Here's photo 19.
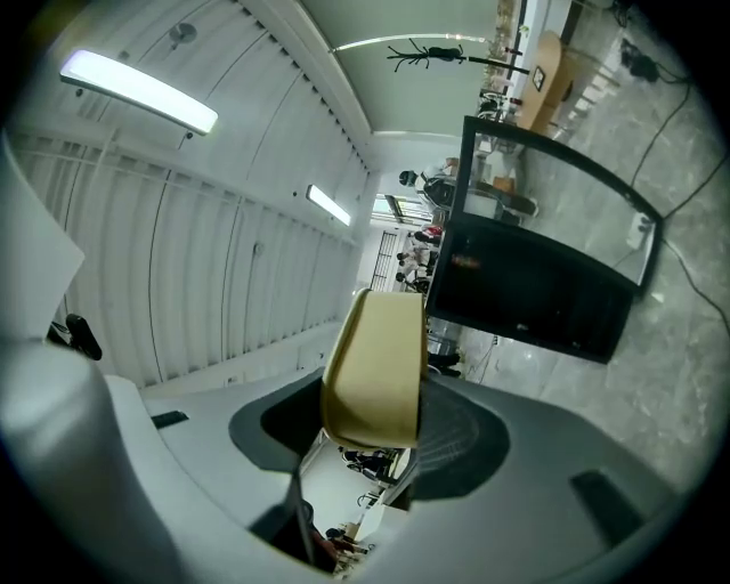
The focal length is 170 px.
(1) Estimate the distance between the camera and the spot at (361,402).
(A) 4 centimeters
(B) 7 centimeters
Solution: (B) 7 centimeters
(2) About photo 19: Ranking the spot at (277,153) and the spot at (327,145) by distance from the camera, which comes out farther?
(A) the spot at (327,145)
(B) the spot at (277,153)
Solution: (A) the spot at (327,145)
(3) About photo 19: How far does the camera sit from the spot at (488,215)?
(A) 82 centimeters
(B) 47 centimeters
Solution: (B) 47 centimeters
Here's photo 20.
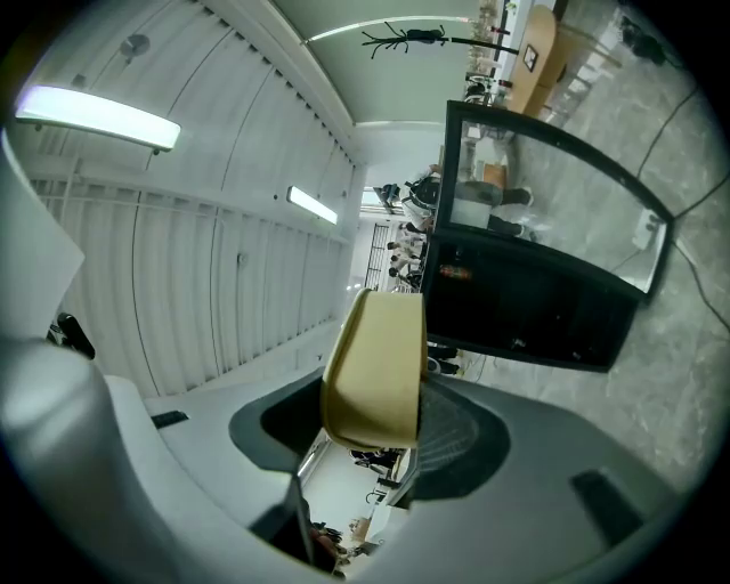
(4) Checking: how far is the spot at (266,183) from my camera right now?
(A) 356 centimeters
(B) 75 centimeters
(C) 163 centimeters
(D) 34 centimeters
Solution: (C) 163 centimeters
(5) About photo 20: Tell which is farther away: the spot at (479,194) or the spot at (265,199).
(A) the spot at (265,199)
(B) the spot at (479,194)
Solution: (A) the spot at (265,199)
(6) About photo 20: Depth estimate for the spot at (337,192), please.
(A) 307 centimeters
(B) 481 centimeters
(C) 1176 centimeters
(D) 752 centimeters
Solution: (A) 307 centimeters
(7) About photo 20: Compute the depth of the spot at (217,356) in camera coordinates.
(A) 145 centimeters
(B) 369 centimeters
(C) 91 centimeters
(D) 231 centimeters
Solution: (A) 145 centimeters
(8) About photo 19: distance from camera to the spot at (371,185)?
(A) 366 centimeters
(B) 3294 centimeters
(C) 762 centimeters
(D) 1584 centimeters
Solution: (A) 366 centimeters
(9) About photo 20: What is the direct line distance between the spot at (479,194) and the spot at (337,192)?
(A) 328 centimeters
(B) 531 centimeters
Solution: (A) 328 centimeters
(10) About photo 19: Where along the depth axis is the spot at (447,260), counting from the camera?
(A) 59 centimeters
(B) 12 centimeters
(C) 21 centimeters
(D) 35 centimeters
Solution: (A) 59 centimeters
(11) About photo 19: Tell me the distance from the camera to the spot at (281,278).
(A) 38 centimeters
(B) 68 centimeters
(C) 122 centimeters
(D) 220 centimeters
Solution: (D) 220 centimeters
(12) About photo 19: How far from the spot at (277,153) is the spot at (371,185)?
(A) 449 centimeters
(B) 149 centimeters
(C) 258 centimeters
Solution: (C) 258 centimeters
